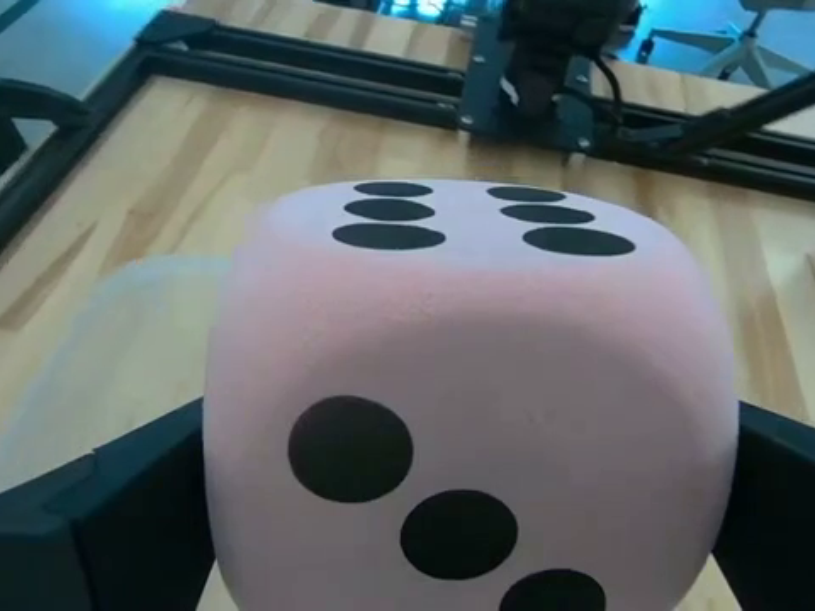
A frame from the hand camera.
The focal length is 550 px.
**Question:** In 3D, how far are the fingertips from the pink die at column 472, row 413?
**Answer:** Something like 4.1 centimetres.

